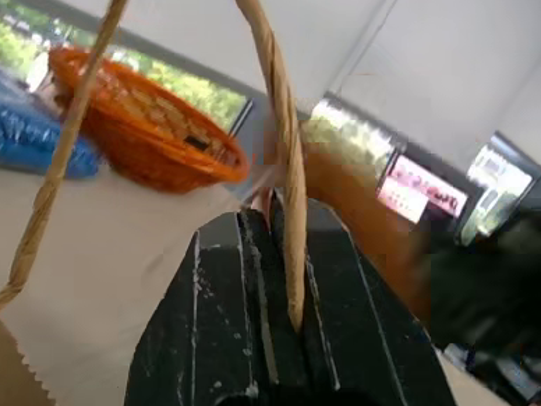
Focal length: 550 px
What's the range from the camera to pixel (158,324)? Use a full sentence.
Pixel (158,324) sits 6.5 centimeters from the camera.
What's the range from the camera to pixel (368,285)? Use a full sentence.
Pixel (368,285) sits 6.9 centimeters from the camera.
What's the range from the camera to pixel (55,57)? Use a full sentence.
Pixel (55,57) sits 57.6 centimeters from the camera.
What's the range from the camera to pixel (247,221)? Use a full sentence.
Pixel (247,221) sits 8.4 centimeters from the camera.
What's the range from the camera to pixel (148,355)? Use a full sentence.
Pixel (148,355) sits 6.1 centimeters from the camera.
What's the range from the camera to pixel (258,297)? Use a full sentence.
Pixel (258,297) sits 6.6 centimeters from the camera.
